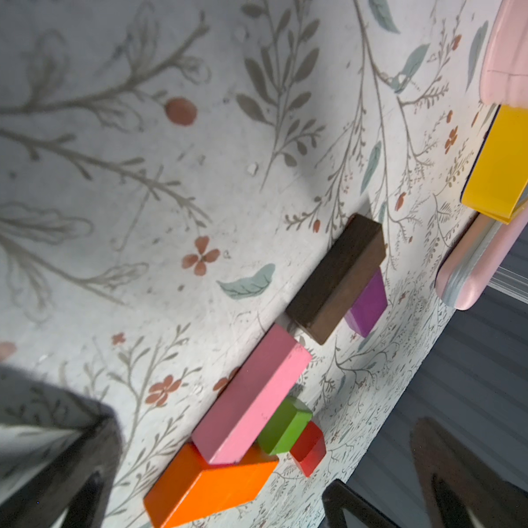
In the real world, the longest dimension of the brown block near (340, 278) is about 0.060 m.
